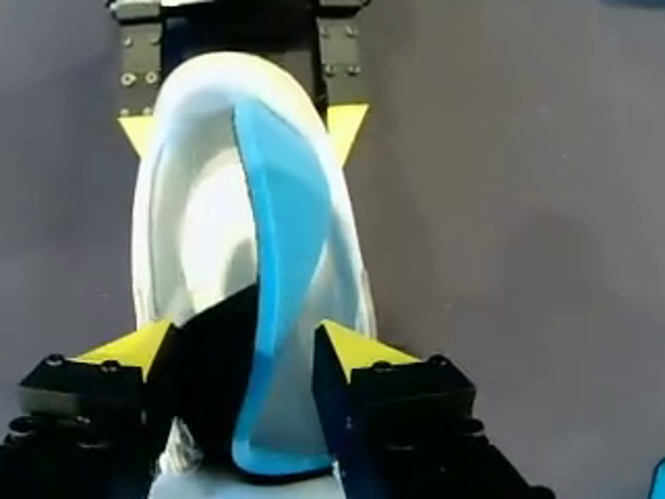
- the spot at pixel x=117, y=69 distance to camera: 23.2 cm
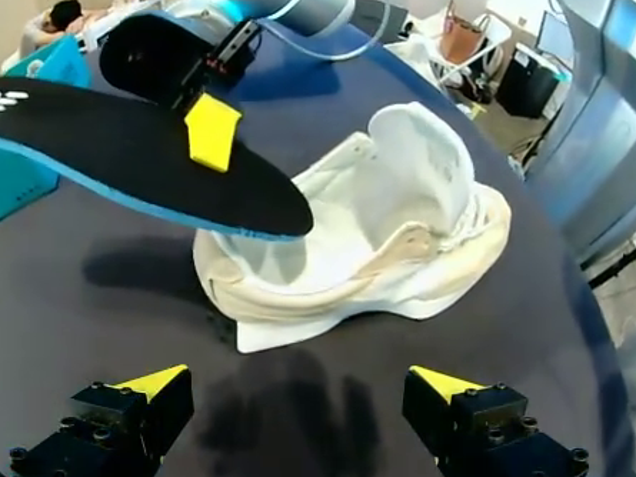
- the insole at x=116, y=157 distance to camera: 10.1 cm
